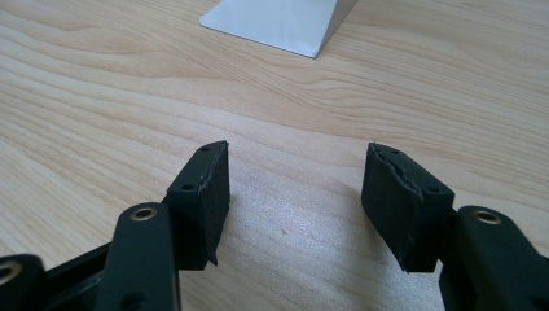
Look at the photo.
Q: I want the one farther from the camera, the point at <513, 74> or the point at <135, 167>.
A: point at <513, 74>
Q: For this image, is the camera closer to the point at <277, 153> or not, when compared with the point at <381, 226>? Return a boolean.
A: False
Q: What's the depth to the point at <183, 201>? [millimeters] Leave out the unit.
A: 65
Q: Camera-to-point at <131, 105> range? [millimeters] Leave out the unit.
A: 136
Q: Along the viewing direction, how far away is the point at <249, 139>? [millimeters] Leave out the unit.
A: 125
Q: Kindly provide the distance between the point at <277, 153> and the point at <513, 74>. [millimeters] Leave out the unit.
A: 145
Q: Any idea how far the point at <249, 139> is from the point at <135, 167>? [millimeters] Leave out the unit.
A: 49
